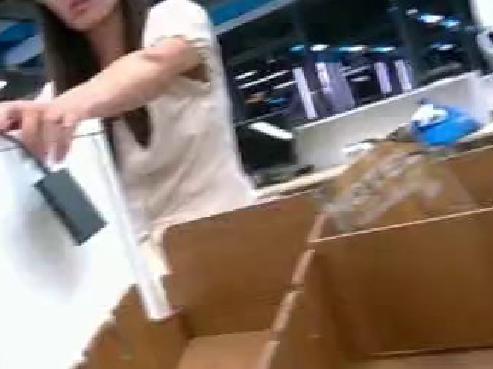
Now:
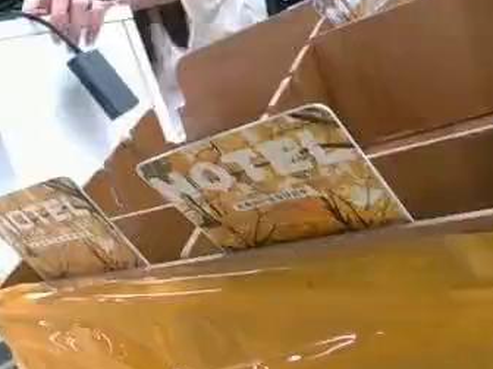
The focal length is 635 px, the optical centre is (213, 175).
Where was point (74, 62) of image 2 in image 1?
[41, 183]
